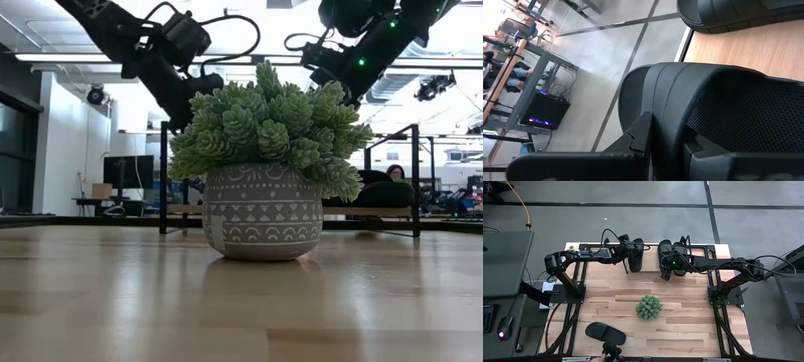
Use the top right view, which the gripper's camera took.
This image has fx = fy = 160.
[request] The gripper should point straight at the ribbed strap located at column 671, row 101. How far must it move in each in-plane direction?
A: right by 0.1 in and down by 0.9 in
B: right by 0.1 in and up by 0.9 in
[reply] B: right by 0.1 in and up by 0.9 in
